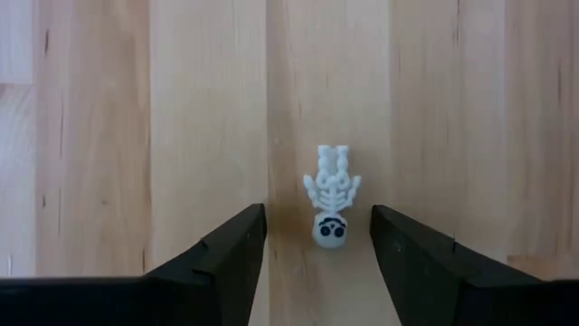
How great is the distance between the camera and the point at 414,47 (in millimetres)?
107

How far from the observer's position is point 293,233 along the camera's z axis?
0.108m

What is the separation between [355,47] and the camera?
0.352ft

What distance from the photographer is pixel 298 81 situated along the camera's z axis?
107 millimetres

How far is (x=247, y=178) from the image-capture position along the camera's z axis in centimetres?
10.8

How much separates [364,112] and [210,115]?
2.22 inches

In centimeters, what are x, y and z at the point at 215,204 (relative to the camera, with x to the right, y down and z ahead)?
(-2.8, 1.4, 10.8)

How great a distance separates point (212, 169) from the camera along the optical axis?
0.108 metres

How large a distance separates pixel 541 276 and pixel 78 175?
0.584ft

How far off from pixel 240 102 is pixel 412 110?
0.063 m

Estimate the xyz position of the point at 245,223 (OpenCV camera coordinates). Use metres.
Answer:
(-0.014, 0.017, 0.086)

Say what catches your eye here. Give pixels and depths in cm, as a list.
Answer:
- tiny white skeleton trinket [331, 199]: 9.8 cm

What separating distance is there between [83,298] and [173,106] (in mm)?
83

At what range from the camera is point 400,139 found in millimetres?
108

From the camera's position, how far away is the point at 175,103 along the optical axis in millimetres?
107
